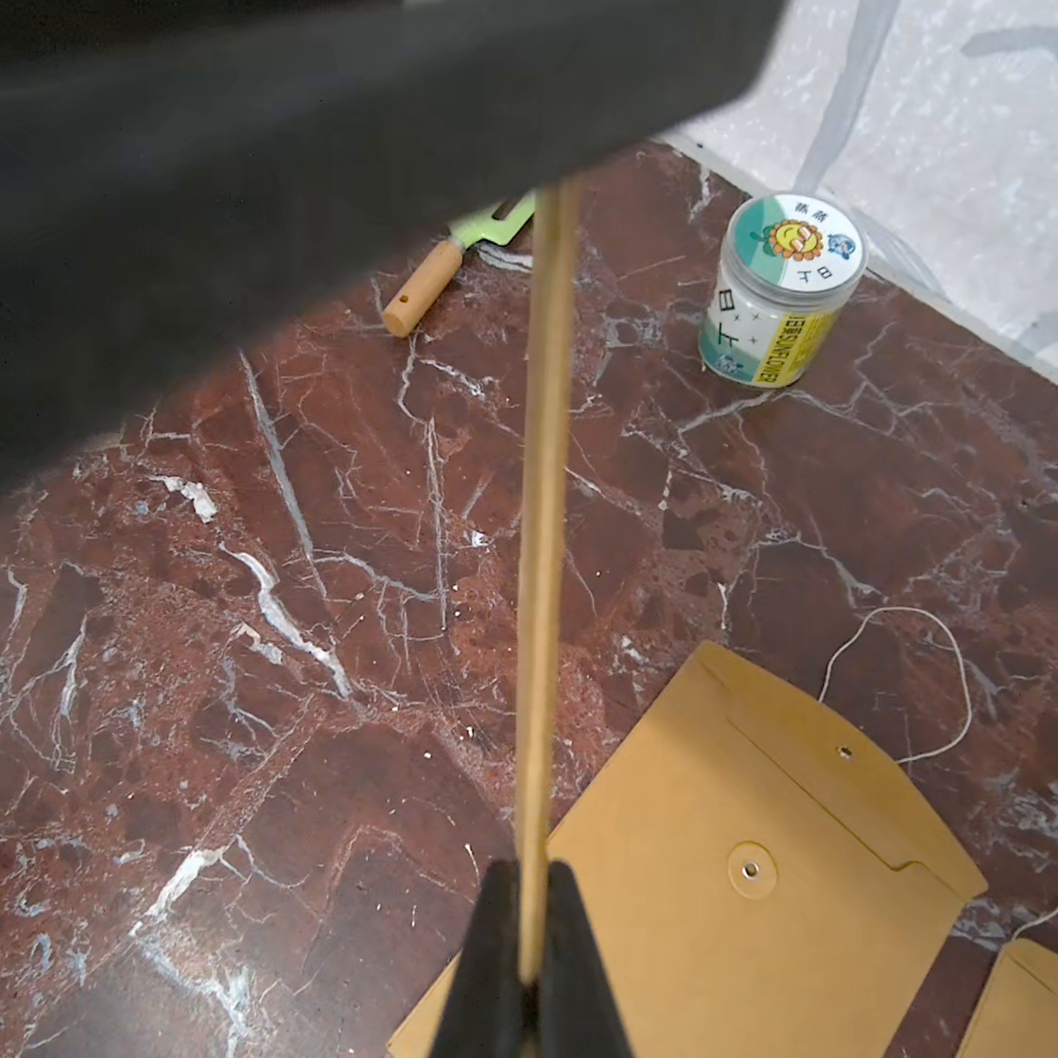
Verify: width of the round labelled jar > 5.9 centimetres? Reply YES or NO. YES
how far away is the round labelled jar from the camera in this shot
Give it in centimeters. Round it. It's about 38 centimetres away.
